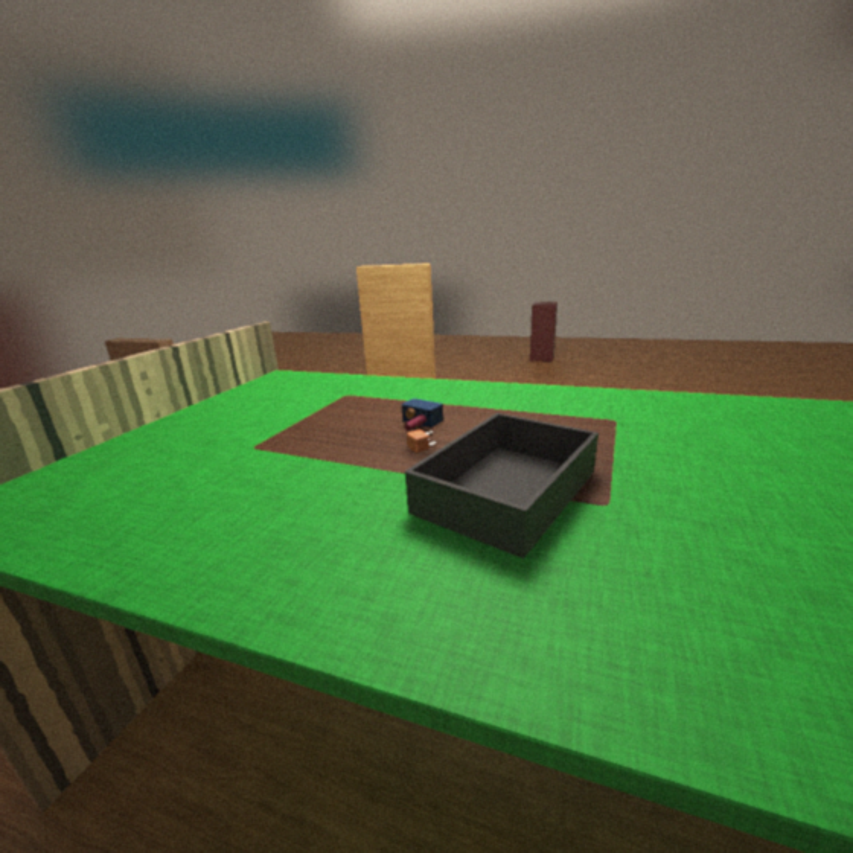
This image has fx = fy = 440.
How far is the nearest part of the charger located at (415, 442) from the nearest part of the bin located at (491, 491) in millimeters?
100 mm

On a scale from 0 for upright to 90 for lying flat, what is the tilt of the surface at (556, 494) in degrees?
0 degrees

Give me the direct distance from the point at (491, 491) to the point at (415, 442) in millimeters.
198 mm

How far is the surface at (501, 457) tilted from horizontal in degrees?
1 degree

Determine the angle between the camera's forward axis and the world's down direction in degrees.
68 degrees

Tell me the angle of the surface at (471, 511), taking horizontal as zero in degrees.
90 degrees

